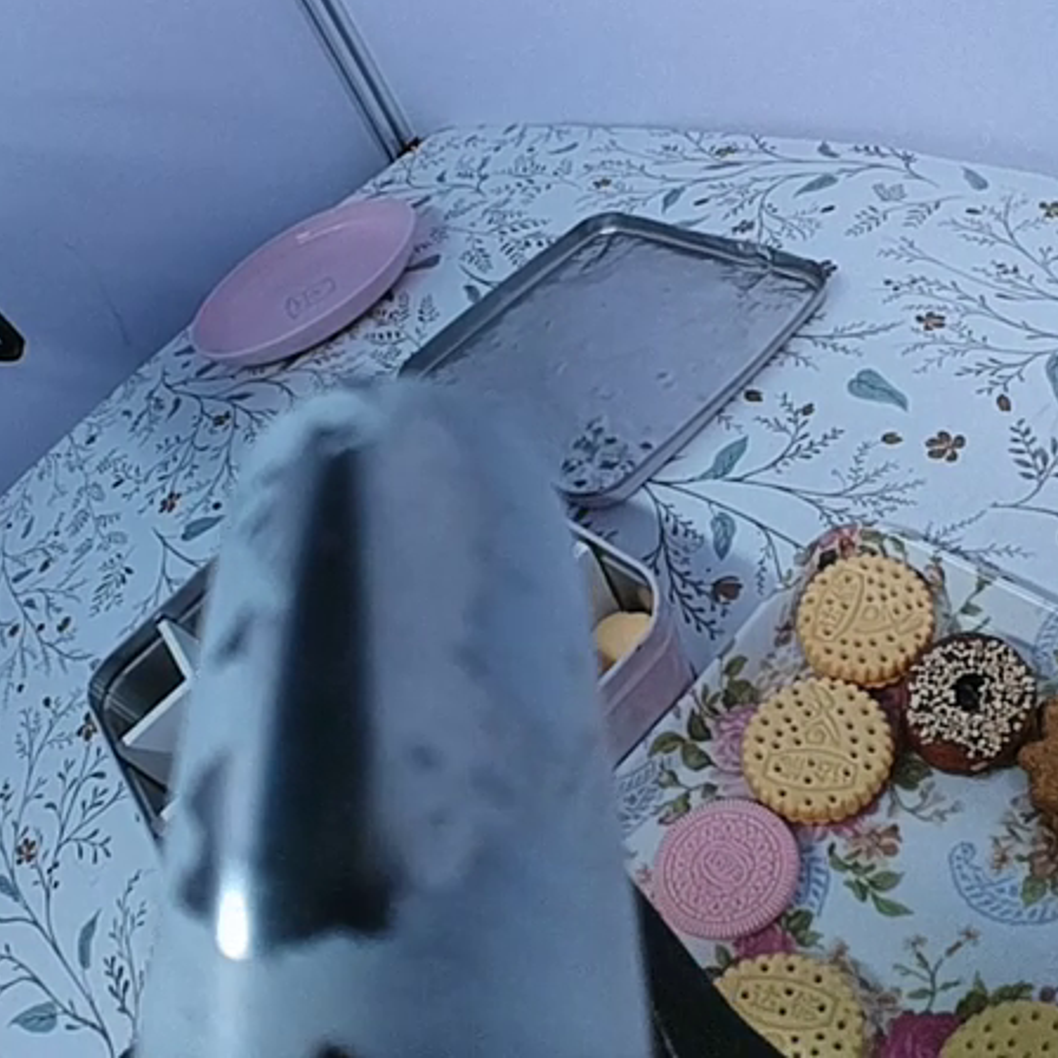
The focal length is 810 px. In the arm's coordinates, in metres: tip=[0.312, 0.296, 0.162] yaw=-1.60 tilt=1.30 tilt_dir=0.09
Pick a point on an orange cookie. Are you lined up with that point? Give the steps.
Orange cookie: pixel (865, 622)
Going straight down, the gripper lands at: (668, 1030)
Offset right in the image ≈ 0.090 m
Offset up in the image ≈ 0.108 m
Image right, in the arm's axes = (cos(yaw), sin(yaw)) = (cos(-1.60), sin(-1.60)) = (-0.029, -1.000)
Image up, in the arm's axes = (-sin(yaw), cos(yaw)) = (1.000, -0.029)
Move = offset right * image right + offset up * image up = 0.090 * (-0.029, -1.000) + 0.108 * (1.000, -0.029) = (0.105, -0.093) m
Target = tip + move = (0.312, 0.296) + (0.105, -0.093) = (0.417, 0.203) m
Distance to move = sqrt(0.105^2 + (-0.093)^2) = 0.140 m
Lined up (within 0.02 m)? 0.140 >= 0.02, so no
